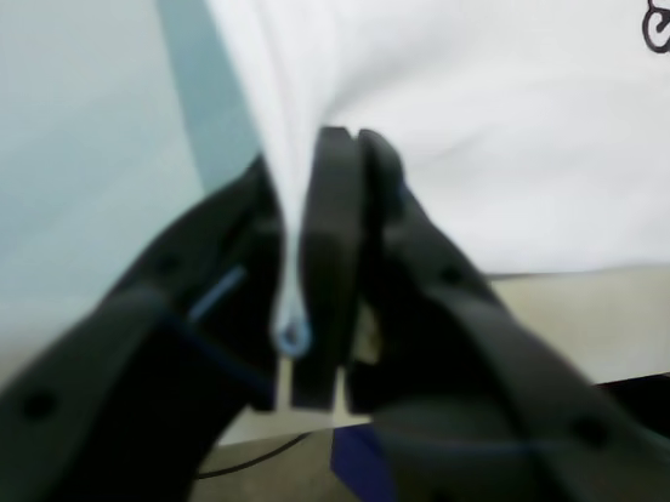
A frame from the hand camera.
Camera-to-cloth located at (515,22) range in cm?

19.6

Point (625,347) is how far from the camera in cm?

26.5

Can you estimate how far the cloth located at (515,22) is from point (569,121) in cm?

3.6

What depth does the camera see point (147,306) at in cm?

8.1

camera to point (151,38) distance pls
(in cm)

16.8

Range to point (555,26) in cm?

20.4

